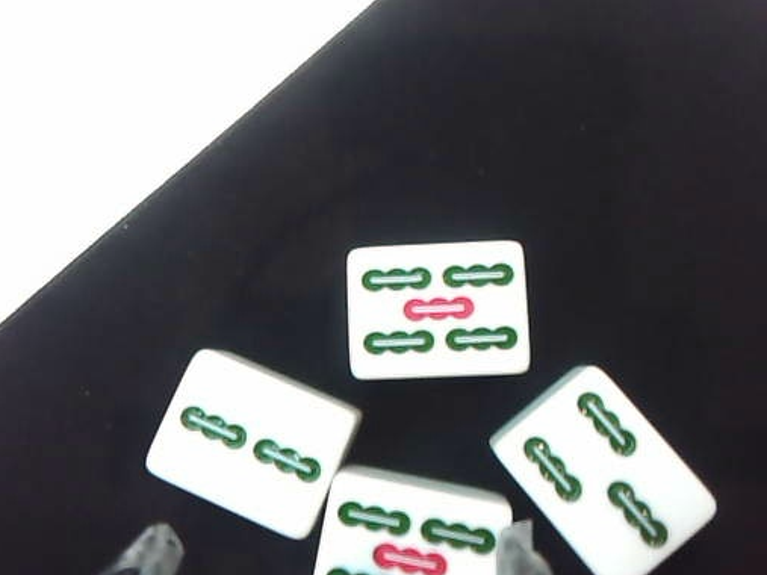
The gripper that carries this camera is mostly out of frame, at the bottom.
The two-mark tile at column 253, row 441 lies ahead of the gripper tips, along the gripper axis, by 6.3 cm.
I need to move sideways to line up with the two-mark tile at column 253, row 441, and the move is 2.5 cm to the left.
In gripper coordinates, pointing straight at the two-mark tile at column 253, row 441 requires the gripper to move down.
